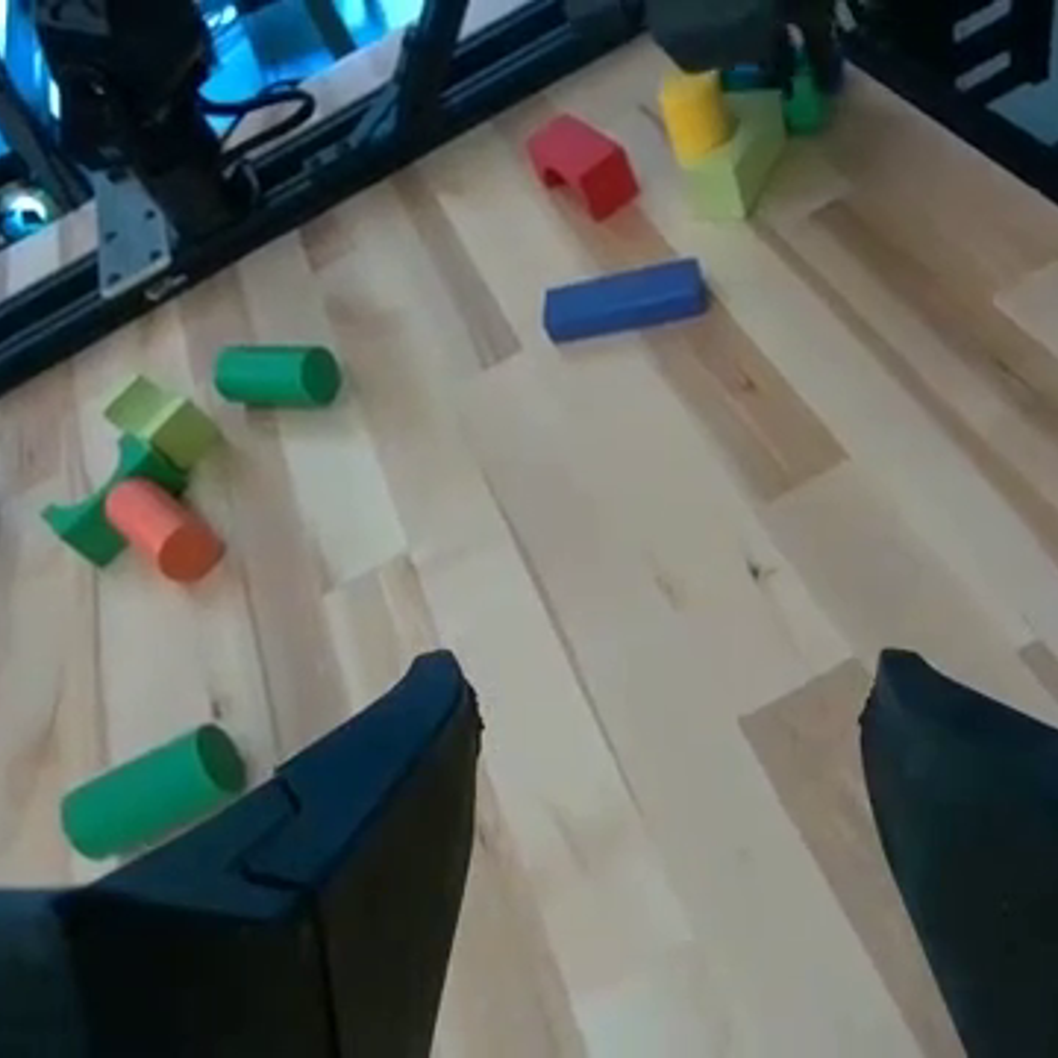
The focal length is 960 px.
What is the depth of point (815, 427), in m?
0.382
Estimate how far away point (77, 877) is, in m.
0.378
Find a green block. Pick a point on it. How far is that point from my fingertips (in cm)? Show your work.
Where the fingertips would meet: pixel (667, 705), depth ~ 11.0 cm
Green block: pixel (730, 174), depth ~ 45.3 cm
Forward = object depth - fingertip depth = 45.3 - 11.0 = 34.3 cm
Right of the fingertips ~ 6.2 cm
Down from the fingertips ~ -19.3 cm
Straight-line distance = sqrt(forward**2 + right**2 + down**2) = sqrt(34.3**2 + 6.2**2 + (-19.3)**2) = 39.8 cm
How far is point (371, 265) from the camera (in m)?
0.549
